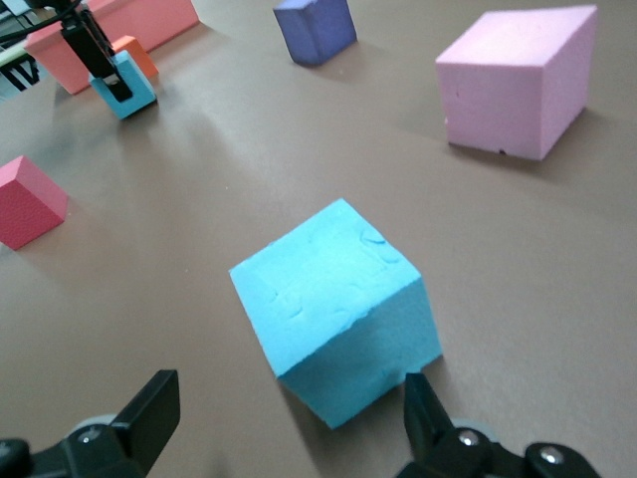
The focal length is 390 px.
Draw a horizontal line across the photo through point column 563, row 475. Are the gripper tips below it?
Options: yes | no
no
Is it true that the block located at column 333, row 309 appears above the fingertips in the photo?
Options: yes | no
yes
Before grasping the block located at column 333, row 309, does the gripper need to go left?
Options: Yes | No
No
